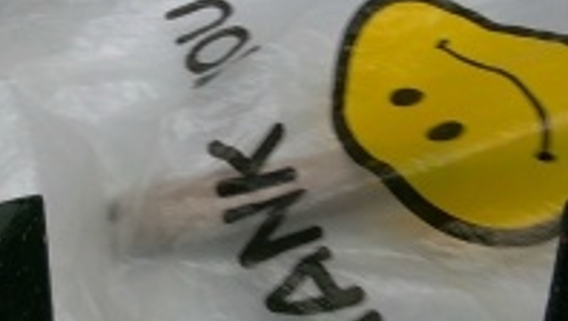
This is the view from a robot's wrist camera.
<question>How far into the scene is the wooden handle at (205, 213), counting from the camera? Tell me briefly.</question>
<answer>Depth: 0.206 meters.</answer>
<question>How far away from the viewer does pixel (15, 50) sit? Tell me briefly.</question>
<answer>Estimated at 0.264 meters.</answer>
<question>I'm wondering how far the wooden handle at (205, 213) is from pixel (93, 64). Tell me briefly.</question>
<answer>Best guess: 0.095 meters.</answer>
<question>Pixel (408, 302) is how far from the camera? Tell me briefly.</question>
<answer>Close to 0.192 meters.</answer>
<question>Out of pixel (494, 147) and pixel (93, 64), which is closer in? Tell me briefly.</question>
<answer>Pretty sure it's pixel (494, 147).</answer>
<question>closer one? pixel (222, 27) / pixel (483, 184)
Tell me briefly.</question>
<answer>Pixel (483, 184), it seems.</answer>
